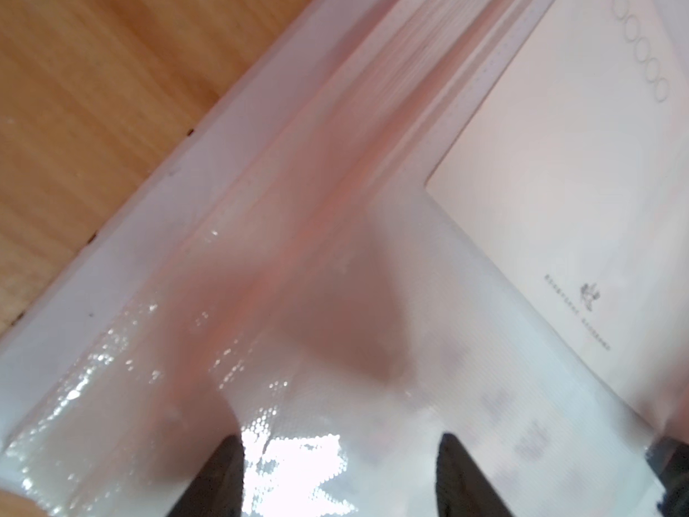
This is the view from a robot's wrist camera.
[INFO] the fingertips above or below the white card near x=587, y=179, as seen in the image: below
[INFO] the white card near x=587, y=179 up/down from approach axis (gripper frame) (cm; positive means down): -5.1
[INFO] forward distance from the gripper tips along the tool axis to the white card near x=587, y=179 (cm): 5.7
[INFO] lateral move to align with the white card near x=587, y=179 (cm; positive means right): 8.3
